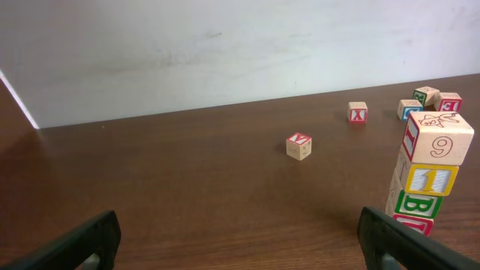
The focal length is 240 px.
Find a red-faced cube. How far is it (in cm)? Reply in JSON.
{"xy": [357, 113], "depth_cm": 46.5}
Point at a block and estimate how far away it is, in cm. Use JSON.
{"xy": [439, 131], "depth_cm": 16.2}
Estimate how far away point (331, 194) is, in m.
0.325
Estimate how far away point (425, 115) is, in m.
0.180
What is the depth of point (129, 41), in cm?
55.4
